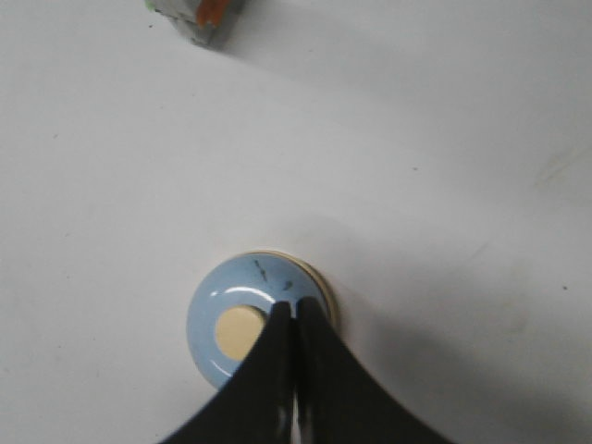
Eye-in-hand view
[request] Estimate the distance between the camera and the spot at (x=575, y=232). Give it in centimetres. A rough figure will do. Spell it out.
[reply] twenty centimetres
[request] Guess how far the spot at (x=136, y=249) is from the lens. Give it in centimetres. A rough figure will do. Spell it out.
[reply] twenty-three centimetres
[request] i need the depth for the spot at (x=466, y=59)
Give it in centimetres. A rough figure will do. Spell it out.
[reply] twenty-two centimetres
[request] Estimate the true distance between the spot at (x=263, y=307) and the spot at (x=136, y=249). Give it in centimetres. A rough figure will do. Spell it out.
[reply] nine centimetres
